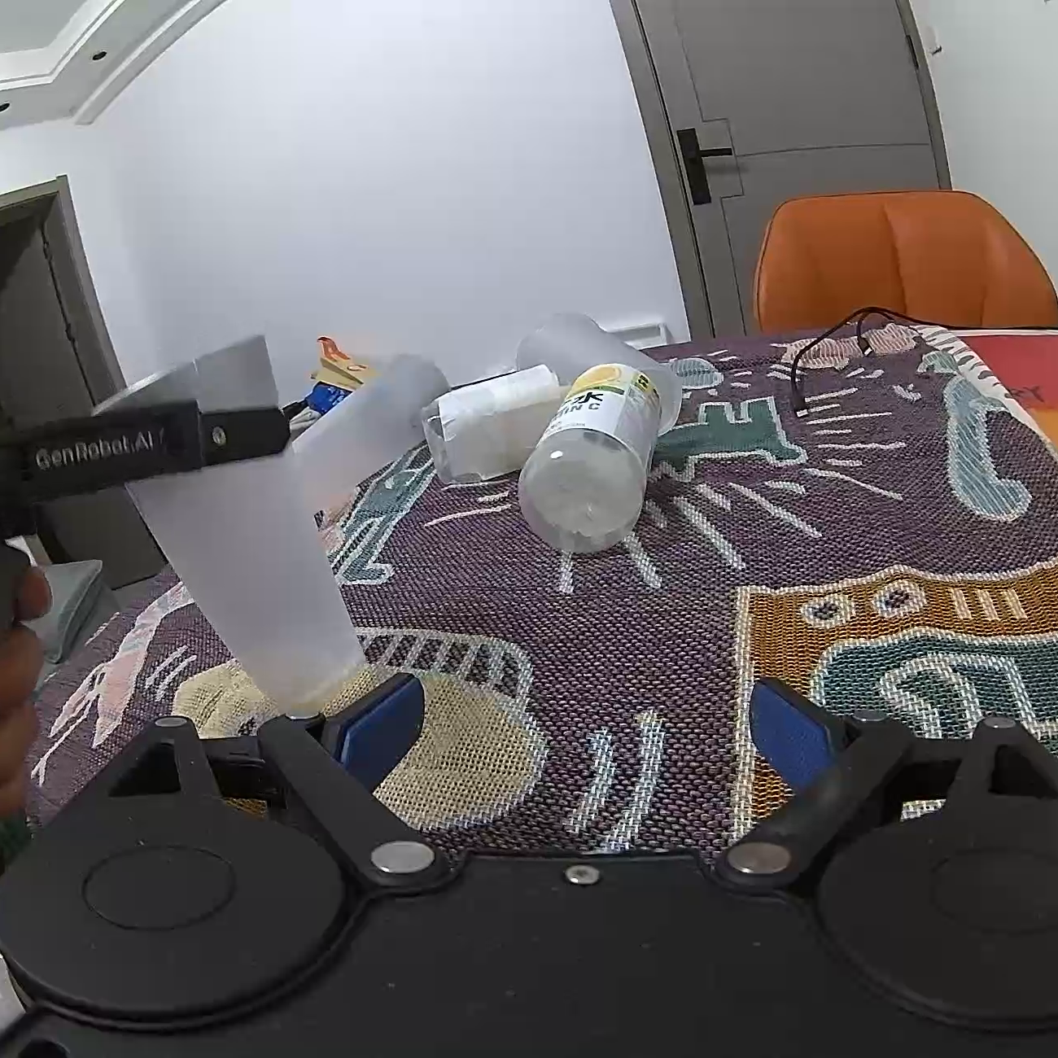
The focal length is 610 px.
Planning a pinch grasp on the bottle near x=585, y=475: how wide is it? Use a full sentence.
In reality, the bottle near x=585, y=475 is 56 mm wide.

